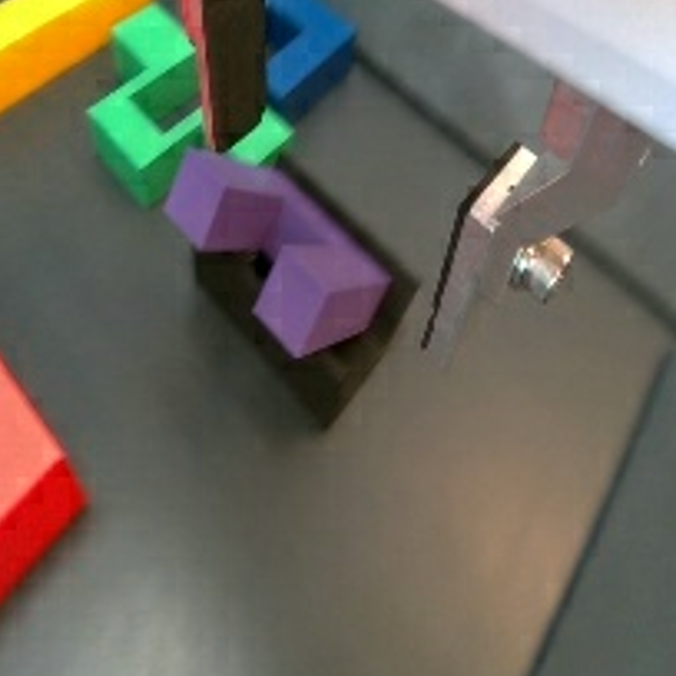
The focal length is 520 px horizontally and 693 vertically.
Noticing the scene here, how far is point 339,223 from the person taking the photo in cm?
34.6

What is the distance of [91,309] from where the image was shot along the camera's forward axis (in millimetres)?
323

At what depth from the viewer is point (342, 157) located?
1.369 ft

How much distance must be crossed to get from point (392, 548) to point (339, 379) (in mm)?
80

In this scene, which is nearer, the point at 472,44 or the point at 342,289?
the point at 342,289

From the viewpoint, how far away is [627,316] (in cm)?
39.7

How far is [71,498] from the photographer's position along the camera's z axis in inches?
10.04

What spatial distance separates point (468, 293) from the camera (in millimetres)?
116

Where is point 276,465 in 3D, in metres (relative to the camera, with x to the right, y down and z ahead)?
(-0.036, 0.056, 0.303)

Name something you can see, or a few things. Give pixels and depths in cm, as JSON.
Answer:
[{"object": "black fixture", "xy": [316, 382], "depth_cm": 29.7}]

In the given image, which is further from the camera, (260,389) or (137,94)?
(137,94)

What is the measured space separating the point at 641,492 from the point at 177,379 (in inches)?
11.08

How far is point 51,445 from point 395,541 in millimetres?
184

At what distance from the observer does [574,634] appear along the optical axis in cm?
28.0

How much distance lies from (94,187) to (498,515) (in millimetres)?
320

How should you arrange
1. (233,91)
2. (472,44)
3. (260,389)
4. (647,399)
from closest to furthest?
(233,91)
(260,389)
(647,399)
(472,44)

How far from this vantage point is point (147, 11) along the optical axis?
40.7 cm

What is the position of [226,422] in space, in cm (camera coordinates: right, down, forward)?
(-6.7, 3.8, 30.9)
